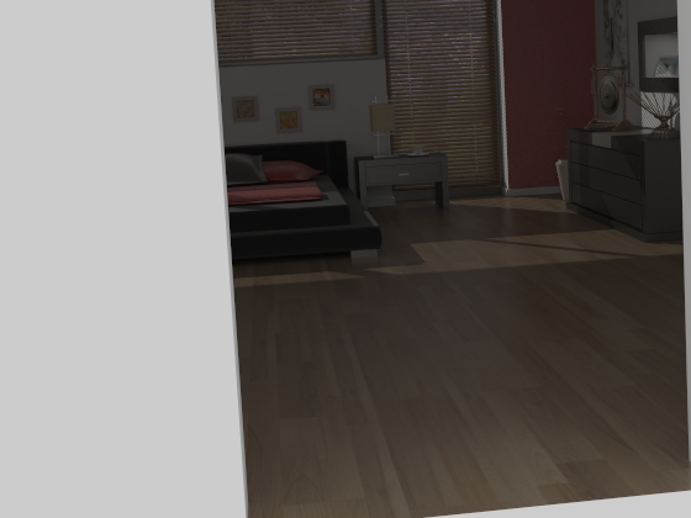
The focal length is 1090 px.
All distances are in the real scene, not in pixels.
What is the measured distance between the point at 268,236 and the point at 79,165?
395 cm

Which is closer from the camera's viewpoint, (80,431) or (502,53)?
(80,431)

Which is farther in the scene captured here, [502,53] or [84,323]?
[502,53]

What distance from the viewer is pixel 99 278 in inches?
102

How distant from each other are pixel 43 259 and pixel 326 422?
1267 millimetres

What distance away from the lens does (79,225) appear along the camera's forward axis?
258 cm

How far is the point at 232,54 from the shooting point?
8.98 metres

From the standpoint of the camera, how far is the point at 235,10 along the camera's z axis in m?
8.97

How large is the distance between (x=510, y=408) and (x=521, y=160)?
5.79m

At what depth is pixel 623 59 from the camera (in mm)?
8276

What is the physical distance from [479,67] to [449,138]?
657 millimetres

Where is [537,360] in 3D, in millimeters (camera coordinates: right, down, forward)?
(718, 380, 4092)

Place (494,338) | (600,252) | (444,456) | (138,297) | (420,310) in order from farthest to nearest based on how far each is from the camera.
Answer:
(600,252), (420,310), (494,338), (444,456), (138,297)

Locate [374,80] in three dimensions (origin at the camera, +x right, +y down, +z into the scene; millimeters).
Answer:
(235, -1448, 8817)

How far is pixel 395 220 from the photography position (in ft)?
26.7

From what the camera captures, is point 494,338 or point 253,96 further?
point 253,96

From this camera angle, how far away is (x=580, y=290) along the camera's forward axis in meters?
5.27

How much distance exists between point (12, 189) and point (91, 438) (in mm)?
616

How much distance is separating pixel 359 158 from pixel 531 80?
5.34ft

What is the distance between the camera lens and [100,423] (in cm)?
266

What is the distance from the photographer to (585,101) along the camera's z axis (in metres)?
9.07

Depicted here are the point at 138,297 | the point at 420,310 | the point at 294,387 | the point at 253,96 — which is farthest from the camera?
the point at 253,96

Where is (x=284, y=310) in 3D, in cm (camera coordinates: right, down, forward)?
(-29, 24, 526)
